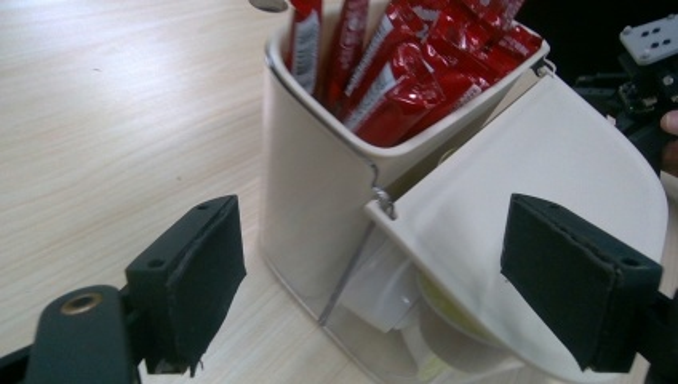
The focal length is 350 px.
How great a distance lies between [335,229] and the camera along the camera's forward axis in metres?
0.136

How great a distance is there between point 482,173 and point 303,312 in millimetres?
132

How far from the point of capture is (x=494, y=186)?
0.420 feet

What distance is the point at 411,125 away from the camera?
11.5 centimetres

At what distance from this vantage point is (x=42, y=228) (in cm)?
20.1

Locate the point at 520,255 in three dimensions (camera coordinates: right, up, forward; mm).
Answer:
(45, -16, 86)

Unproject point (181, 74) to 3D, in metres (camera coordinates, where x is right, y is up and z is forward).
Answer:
(-0.143, 0.107, 0.312)

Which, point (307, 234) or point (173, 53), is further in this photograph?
point (173, 53)

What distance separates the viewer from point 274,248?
0.642ft

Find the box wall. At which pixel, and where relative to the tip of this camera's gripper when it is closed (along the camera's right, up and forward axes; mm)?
(312, 175), offset (-19, 14, 15)

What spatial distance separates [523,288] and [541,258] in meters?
0.011

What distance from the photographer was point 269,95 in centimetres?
13.0

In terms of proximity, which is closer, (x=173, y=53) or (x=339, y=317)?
(x=339, y=317)

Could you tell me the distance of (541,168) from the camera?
0.500ft

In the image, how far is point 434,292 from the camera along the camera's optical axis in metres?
0.128

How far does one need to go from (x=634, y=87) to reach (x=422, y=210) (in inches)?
12.86

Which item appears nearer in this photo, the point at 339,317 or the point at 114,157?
the point at 339,317

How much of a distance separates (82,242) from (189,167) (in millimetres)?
81
